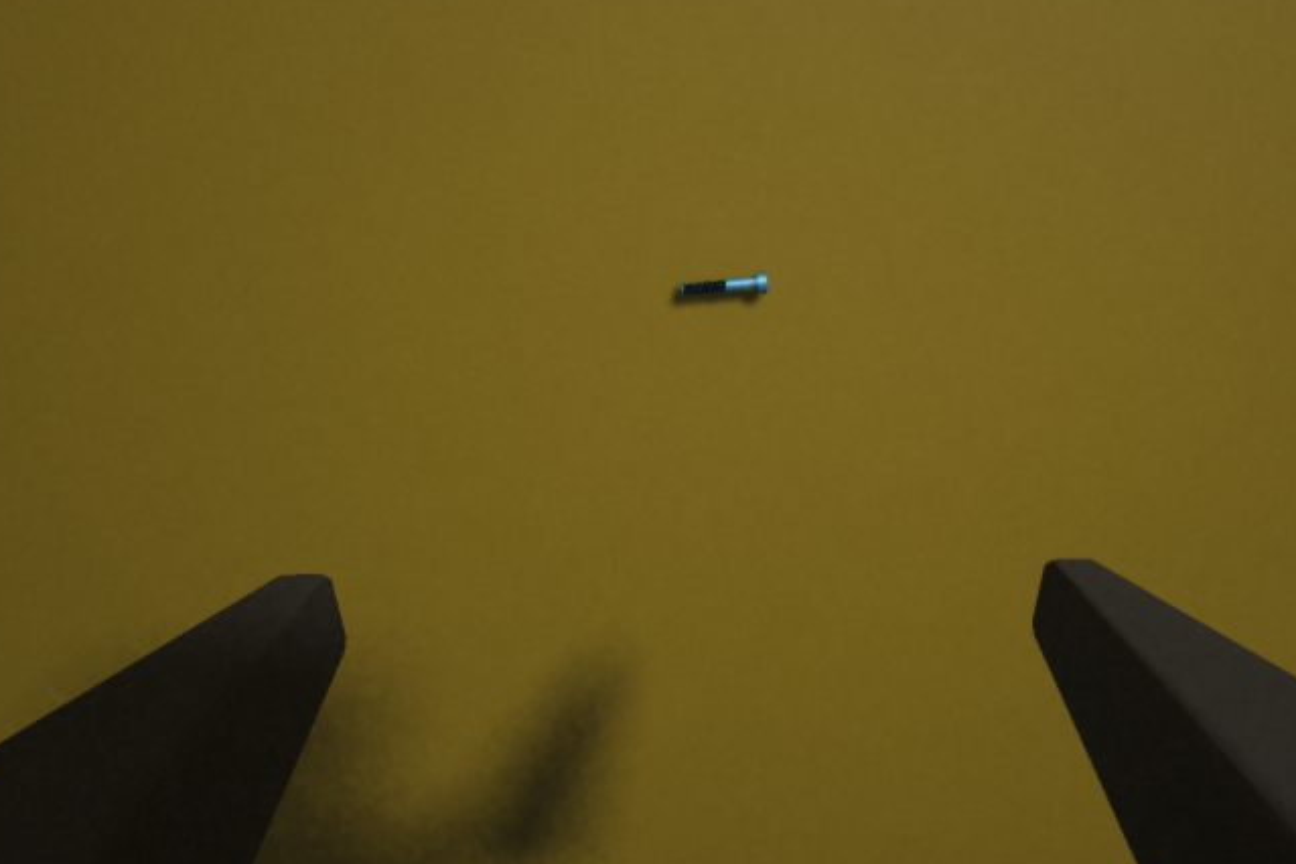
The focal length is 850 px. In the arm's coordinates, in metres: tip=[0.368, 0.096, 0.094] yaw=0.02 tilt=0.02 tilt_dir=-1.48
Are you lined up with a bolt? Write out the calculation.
Bolt: at (731, 284)
Going straight down, the gripper lands at: (690, 291)
Offset right in the picture ≈ 0.008 m
Offset up in the picture ≈ 0.003 m
Picture right, in the arm's axes = (cos(yaw), sin(yaw)) = (cos(0.02), sin(0.02)) = (1.000, 0.020)
Picture up, in the arm's axes = (-sin(yaw), cos(yaw)) = (-0.020, 1.000)
Move = offset right · picture right + offset up · picture up = 0.008 · (1.000, 0.020) + 0.003 · (-0.020, 1.000) = (0.008, 0.003) m
Target = tip + move = (0.368, 0.096) + (0.008, 0.003) = (0.376, 0.099) m
Distance to move = √(0.008² + 0.003²) = 0.009 m
Lined up (within 0.02 m)? 0.009 < 0.02, so yes
